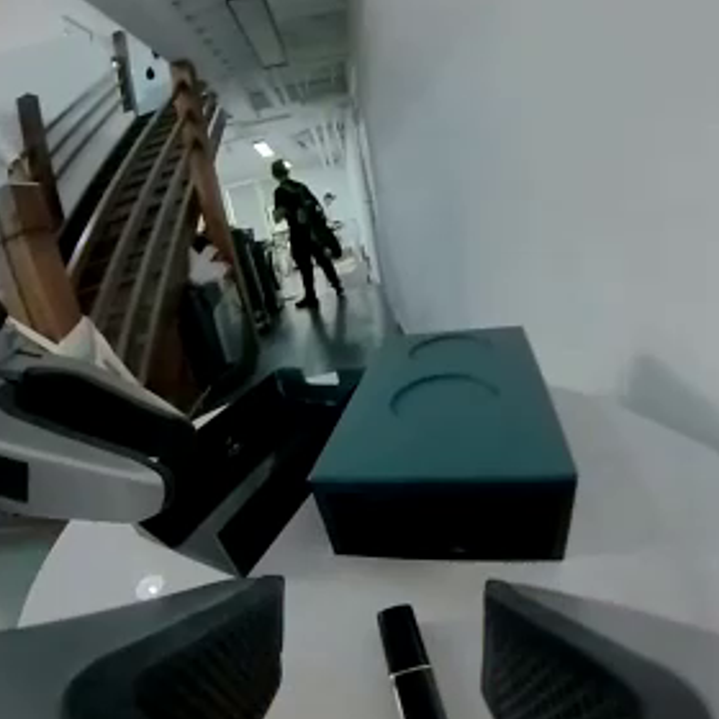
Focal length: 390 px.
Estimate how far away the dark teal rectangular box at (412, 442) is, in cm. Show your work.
Actual size ≈ 14.5 cm
Opposite edges: (329, 442), (566, 442)
Apparent size = 566 - 329 = 237 px
Distance from the camera = focal length × actual size / apparent size = 390 × 14.5 / 237 = 23.9 cm
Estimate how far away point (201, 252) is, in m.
2.48
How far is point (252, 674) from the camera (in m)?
0.08
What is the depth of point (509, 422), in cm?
23.9
